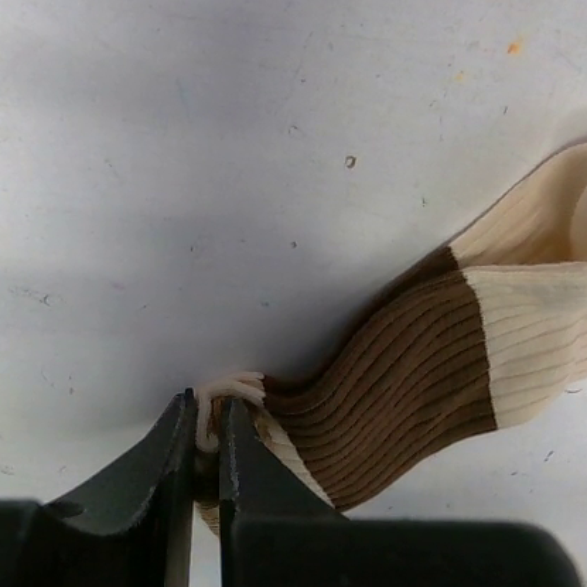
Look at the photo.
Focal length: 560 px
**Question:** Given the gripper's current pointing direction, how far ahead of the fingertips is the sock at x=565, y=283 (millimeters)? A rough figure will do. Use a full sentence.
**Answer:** Measured along the approach axis, the fingertips are short of the sock at x=565, y=283 by 33 mm.

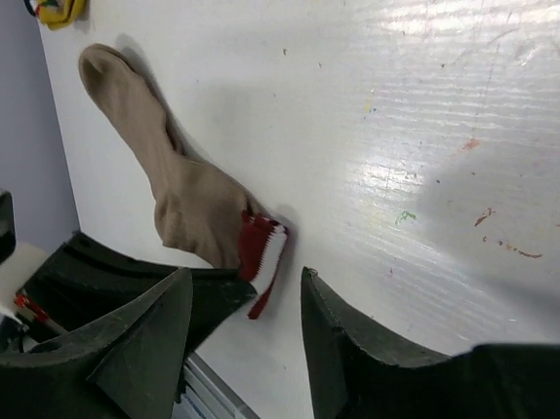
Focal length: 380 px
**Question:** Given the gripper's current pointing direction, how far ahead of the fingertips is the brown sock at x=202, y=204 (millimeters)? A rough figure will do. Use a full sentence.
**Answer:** Measured along the approach axis, the fingertips are short of the brown sock at x=202, y=204 by 118 mm.

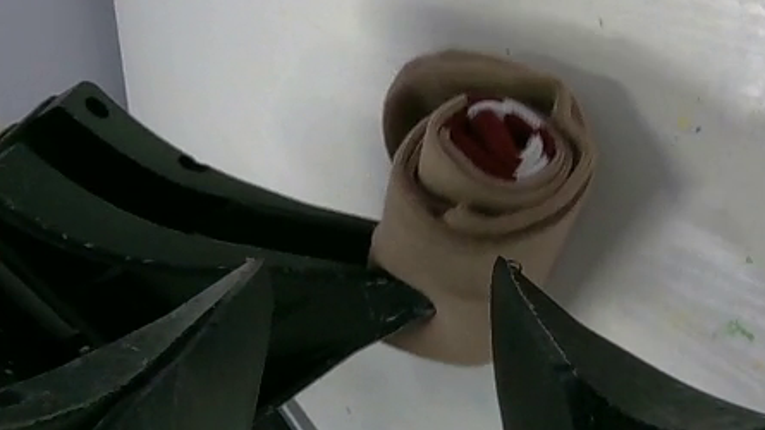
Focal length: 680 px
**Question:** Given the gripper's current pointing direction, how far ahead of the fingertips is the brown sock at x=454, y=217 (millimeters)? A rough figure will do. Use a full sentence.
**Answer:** Measured along the approach axis, the fingertips are short of the brown sock at x=454, y=217 by 20 mm.

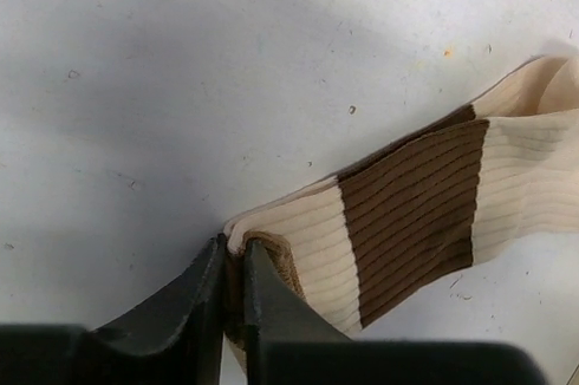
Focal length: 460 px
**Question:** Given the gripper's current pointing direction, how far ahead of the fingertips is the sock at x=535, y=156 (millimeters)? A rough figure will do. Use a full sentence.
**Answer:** Measured along the approach axis, the fingertips are short of the sock at x=535, y=156 by 60 mm.

